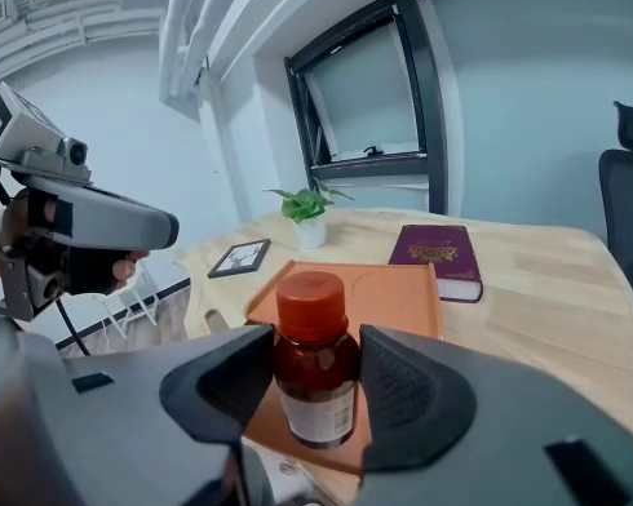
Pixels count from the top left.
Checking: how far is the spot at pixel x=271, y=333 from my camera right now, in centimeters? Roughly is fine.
9 centimeters

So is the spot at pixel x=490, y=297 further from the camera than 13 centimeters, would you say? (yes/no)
yes

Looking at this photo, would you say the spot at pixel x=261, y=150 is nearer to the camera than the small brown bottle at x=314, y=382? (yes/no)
no

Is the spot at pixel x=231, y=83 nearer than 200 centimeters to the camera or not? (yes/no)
yes

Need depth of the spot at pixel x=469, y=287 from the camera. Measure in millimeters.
261 millimeters

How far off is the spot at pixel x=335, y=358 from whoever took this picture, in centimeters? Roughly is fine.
9 centimeters

